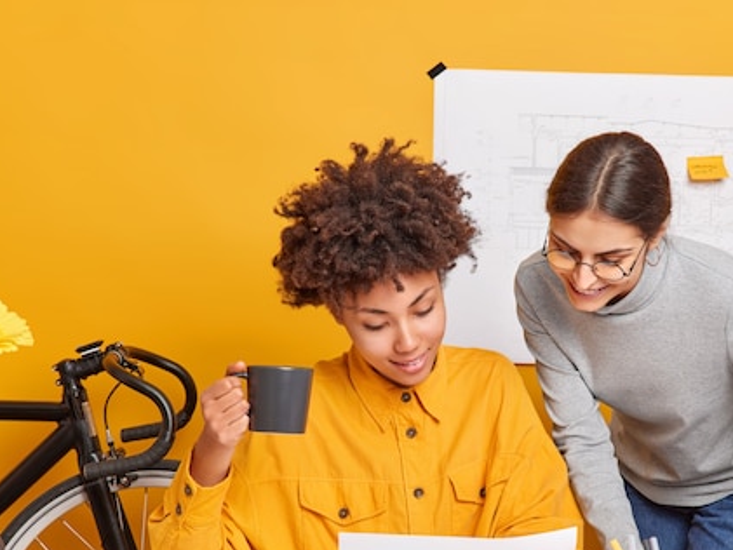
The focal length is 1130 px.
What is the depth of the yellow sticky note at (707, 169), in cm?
263.1
